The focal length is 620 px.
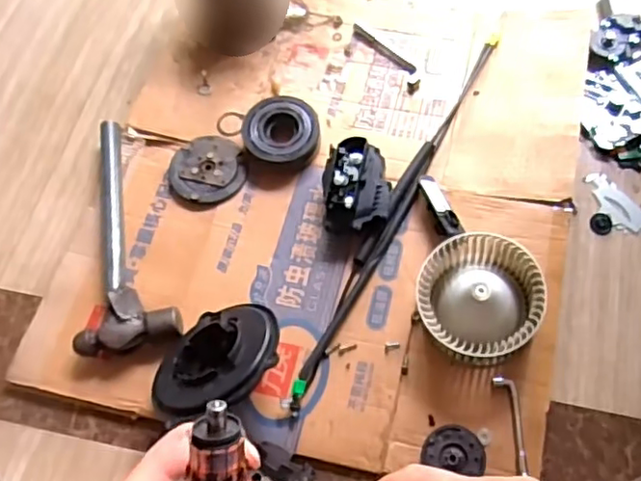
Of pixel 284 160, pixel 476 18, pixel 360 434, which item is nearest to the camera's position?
pixel 360 434

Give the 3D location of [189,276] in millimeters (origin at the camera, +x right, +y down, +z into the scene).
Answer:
(-165, 45, 806)

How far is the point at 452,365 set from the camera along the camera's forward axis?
28.22 inches

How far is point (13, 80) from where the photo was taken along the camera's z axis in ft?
3.271

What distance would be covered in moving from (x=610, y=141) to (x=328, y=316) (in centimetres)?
45.3

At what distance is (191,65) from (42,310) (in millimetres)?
409

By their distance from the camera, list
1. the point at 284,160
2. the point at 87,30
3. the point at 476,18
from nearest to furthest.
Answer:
1. the point at 284,160
2. the point at 476,18
3. the point at 87,30

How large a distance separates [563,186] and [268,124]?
0.400m

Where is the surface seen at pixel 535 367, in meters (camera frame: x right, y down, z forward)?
(0.250, 0.148, 0.695)

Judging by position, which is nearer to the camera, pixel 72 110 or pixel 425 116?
pixel 425 116

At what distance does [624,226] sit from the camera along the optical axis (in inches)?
30.27

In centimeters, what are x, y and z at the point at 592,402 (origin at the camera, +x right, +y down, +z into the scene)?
(32.1, 19.2, 70.1)

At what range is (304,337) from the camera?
2.487 feet

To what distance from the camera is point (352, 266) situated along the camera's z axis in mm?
782

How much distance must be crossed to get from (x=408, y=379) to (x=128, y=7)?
0.750 metres

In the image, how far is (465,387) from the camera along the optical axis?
706 millimetres

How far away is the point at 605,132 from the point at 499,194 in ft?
0.599

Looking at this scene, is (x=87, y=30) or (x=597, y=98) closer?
(x=597, y=98)

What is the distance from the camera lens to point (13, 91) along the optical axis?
0.988 m

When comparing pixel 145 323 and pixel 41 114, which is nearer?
pixel 145 323

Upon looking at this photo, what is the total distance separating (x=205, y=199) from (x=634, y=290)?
0.570m

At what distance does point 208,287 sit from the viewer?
2.612 feet

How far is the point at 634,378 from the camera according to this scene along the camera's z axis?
0.706m
